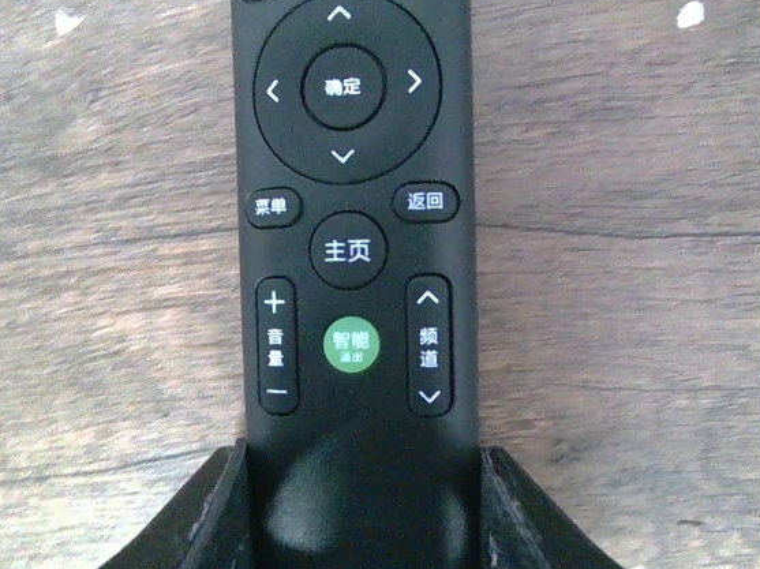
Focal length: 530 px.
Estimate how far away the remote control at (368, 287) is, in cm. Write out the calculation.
True size ≈ 3.7 cm
Edge pixels: (241, 290), (473, 285)
Size in the image = √((473 - 241)² + (290 - 285)²) = 232 px
Depth = focal length · true size / size in the image = 530 · 3.7 / 232 = 8.5 cm
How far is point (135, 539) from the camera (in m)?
0.06
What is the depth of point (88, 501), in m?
0.10
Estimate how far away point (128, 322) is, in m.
0.10
